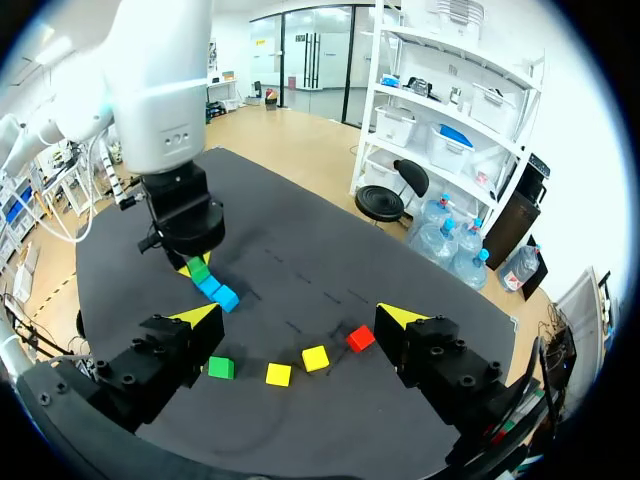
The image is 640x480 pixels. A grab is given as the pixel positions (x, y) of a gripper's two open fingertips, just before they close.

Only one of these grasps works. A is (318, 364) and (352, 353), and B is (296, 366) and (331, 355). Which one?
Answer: B

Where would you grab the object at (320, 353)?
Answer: [[296, 365], [330, 355]]

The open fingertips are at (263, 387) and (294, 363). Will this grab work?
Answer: Yes

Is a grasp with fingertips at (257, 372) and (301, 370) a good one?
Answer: Yes

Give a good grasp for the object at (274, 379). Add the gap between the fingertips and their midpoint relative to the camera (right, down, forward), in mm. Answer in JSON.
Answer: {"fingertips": [[261, 373], [297, 378]], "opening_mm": 52, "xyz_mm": [-39, 208, 254]}

